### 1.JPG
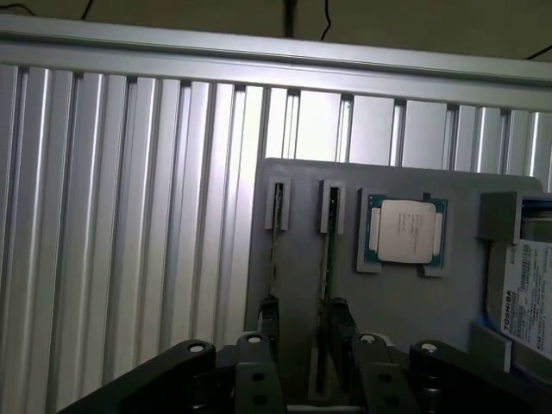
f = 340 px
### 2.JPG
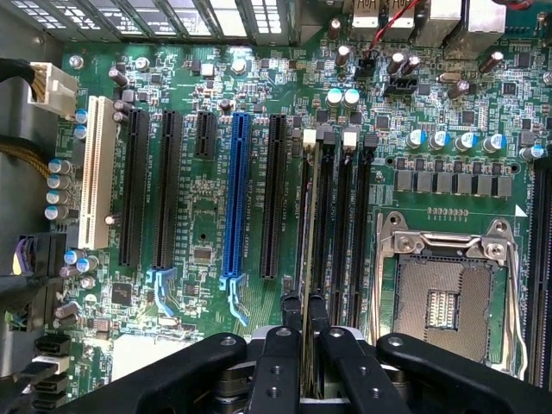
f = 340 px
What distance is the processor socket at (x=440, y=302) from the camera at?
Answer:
approximately 7.2 inches
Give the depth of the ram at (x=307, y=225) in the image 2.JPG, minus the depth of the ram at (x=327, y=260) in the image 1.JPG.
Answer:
-1.5 inches
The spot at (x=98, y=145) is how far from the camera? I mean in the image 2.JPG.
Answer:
approximately 7.4 inches
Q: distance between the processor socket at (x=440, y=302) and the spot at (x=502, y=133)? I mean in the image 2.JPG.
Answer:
approximately 3.8 inches
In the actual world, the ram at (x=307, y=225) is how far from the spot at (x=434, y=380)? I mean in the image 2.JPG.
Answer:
approximately 4.4 inches
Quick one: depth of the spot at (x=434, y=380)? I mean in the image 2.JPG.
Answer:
approximately 3.4 inches
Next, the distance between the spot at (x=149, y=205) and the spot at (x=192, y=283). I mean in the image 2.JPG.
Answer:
approximately 2.0 inches
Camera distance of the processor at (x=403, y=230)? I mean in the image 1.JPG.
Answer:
approximately 9.0 inches
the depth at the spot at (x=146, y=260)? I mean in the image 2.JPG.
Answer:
approximately 7.8 inches
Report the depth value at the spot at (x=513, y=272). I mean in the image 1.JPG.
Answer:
approximately 8.2 inches
